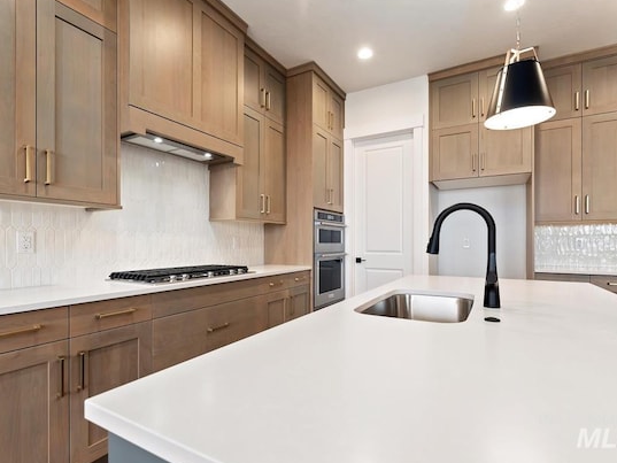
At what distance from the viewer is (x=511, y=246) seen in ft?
11.2

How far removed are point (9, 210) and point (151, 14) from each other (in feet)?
4.29

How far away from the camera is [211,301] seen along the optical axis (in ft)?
6.88

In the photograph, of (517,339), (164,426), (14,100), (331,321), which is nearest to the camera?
(164,426)

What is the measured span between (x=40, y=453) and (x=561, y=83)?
4.41 m

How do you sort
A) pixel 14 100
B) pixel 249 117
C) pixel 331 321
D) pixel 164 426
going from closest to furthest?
pixel 164 426 → pixel 331 321 → pixel 14 100 → pixel 249 117

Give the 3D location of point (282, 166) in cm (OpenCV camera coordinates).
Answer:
(-26, -64, 335)

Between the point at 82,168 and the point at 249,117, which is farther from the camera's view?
the point at 249,117

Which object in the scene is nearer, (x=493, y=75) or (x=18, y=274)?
(x=18, y=274)

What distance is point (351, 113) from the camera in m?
3.90

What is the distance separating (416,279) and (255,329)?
1.19 m

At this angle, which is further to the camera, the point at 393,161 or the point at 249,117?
the point at 393,161

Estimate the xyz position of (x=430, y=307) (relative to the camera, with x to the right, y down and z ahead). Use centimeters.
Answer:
(59, 37, 165)

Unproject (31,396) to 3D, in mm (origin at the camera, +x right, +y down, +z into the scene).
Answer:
(-1053, 631, 1302)

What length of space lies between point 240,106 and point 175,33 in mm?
653

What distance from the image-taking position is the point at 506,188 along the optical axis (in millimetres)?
3500

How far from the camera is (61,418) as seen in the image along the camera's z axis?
54.6 inches

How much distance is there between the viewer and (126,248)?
7.23 ft

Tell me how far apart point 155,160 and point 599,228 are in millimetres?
3853

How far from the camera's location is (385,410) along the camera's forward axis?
1.55ft

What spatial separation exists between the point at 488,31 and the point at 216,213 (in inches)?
103

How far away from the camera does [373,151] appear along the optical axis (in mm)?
3888

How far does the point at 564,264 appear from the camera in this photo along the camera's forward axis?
323 cm
